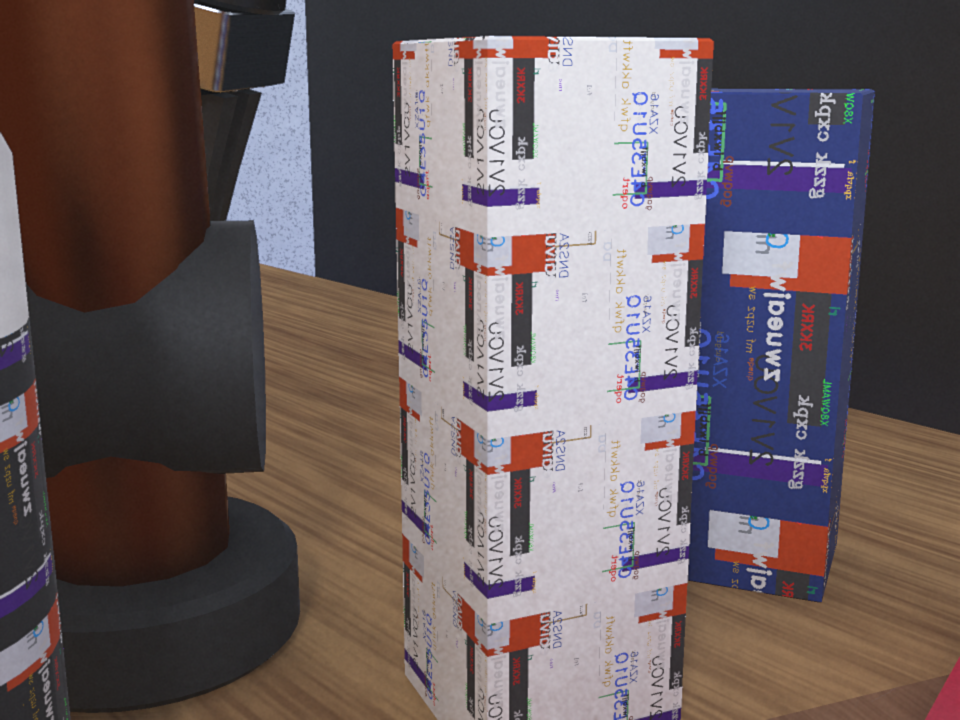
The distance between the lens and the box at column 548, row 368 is 30.5 cm.
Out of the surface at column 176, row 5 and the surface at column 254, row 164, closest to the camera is the surface at column 176, row 5.
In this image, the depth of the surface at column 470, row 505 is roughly 31.9 cm.
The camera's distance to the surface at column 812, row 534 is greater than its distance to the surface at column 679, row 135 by 13.5 cm.
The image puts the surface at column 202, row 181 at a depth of 37.3 cm.
